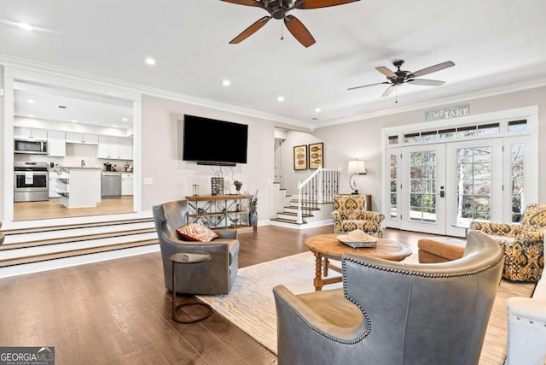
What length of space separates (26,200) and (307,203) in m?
8.38

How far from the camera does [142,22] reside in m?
3.18

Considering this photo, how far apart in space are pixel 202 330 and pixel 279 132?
7967 millimetres

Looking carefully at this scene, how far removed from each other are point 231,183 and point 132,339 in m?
4.88

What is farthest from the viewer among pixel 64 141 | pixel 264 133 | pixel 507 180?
pixel 64 141

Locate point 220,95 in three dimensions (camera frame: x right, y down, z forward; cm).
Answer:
(-112, -185, 589)

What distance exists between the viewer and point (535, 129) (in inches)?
196

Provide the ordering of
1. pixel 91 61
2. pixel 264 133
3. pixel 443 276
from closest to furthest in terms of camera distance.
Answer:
pixel 443 276
pixel 91 61
pixel 264 133

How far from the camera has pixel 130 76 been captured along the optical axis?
4.84 metres

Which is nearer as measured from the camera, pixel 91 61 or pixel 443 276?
pixel 443 276

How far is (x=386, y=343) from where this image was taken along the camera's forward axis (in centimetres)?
95

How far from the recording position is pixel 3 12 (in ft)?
9.73

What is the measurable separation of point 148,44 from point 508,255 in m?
5.19

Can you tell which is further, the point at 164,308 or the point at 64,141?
the point at 64,141

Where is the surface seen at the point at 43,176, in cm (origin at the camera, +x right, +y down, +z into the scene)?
(-710, -19, 859)

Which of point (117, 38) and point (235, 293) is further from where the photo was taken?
point (117, 38)

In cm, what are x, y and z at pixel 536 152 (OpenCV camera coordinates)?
(471, -53, 496)

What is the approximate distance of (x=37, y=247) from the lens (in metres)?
3.95

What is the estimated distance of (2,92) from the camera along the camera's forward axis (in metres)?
4.15

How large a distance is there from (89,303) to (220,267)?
134 cm

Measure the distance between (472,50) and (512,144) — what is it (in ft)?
8.31

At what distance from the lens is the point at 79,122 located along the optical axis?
9289 mm

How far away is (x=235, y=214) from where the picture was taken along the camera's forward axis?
6598 mm
